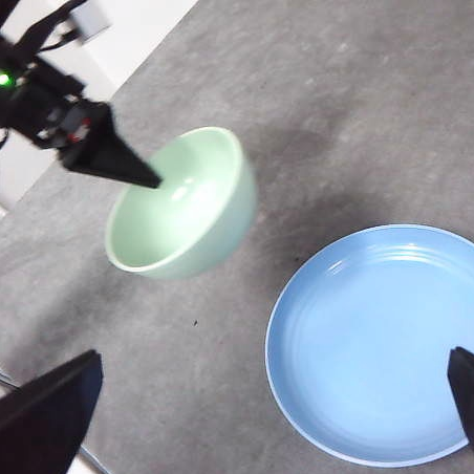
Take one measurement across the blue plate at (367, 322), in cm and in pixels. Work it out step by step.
True size ≈ 19.5 cm
Edge pixels: (312, 443), (472, 243)
Size in the image = sqrt((472 - 312)^2 + (443 - 243)^2) = 256 px
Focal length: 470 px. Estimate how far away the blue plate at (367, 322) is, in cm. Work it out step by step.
Distance = focal length * true size / size in the image = 470 * 19.5 / 256 = 35.8 cm
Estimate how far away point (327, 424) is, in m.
0.36
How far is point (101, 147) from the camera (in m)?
0.39
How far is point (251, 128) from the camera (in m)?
0.63
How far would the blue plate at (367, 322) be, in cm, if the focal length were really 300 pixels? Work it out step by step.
Distance = focal length * true size / size in the image = 300 * 19.5 / 256 = 22.9 cm
